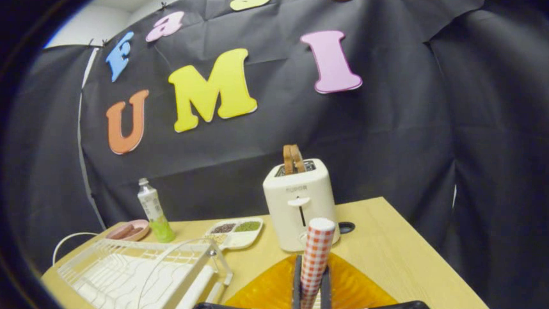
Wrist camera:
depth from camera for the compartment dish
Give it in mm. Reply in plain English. From where the picture was taken, the compartment dish is about 480 mm away.
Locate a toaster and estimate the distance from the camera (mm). (298, 204), 320 mm
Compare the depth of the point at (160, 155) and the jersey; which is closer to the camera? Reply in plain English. No jersey in view, so I can't say.
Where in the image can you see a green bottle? (153, 211)
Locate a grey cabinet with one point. No grey cabinet in view, so I can't say.
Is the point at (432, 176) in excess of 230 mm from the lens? yes
